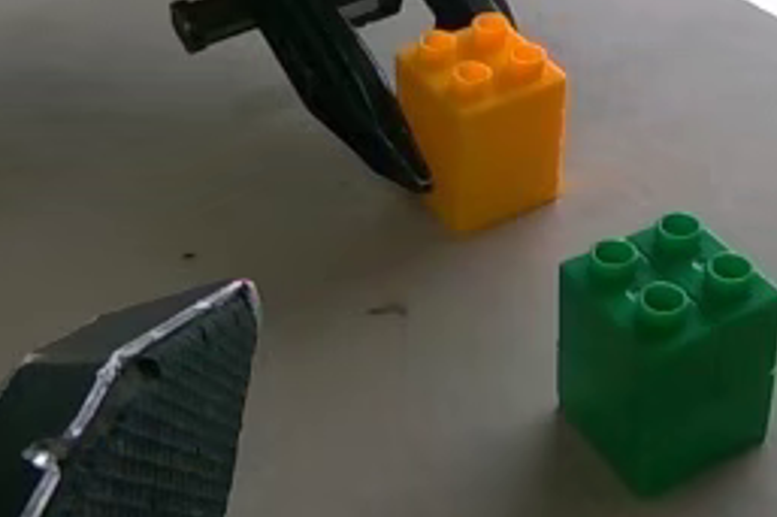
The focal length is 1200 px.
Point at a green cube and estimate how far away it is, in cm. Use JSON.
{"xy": [669, 318], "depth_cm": 20.4}
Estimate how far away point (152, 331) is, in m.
0.083
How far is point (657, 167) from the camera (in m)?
0.309
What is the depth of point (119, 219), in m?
0.290
